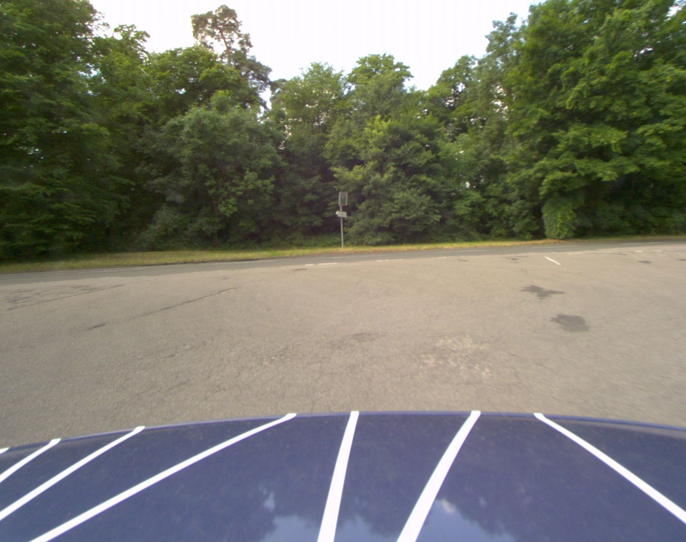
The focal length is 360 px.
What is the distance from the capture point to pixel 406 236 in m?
30.4

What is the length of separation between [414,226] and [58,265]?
2289 cm

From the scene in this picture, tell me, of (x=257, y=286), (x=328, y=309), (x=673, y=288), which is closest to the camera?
(x=328, y=309)

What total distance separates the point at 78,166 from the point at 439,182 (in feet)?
85.0

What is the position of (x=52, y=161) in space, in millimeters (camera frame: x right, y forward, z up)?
(-17374, 21536, 6624)

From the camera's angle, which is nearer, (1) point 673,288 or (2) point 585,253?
(1) point 673,288

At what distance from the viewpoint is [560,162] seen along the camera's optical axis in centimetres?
2347

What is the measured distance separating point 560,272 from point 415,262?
6069 mm

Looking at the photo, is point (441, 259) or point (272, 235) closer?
point (441, 259)

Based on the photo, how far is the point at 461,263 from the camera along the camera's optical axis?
14.8m

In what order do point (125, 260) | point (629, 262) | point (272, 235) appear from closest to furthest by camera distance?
1. point (629, 262)
2. point (125, 260)
3. point (272, 235)

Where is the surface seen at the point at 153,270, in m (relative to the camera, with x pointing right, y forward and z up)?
(-9.15, 17.81, 0.12)

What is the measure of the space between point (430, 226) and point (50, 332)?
25449 millimetres

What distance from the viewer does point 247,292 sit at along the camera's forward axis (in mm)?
10127

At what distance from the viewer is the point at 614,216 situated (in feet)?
83.3

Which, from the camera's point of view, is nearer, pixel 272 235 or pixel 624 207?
pixel 624 207

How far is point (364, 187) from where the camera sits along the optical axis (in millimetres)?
33345

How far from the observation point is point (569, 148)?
21974 millimetres

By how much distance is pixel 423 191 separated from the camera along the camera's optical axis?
91.9 feet

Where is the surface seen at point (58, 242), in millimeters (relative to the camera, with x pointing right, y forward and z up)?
(-16495, 21378, 1746)

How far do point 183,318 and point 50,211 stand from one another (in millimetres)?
20590

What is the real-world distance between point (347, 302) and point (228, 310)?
261 centimetres

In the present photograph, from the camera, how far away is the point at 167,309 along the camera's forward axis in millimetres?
8612
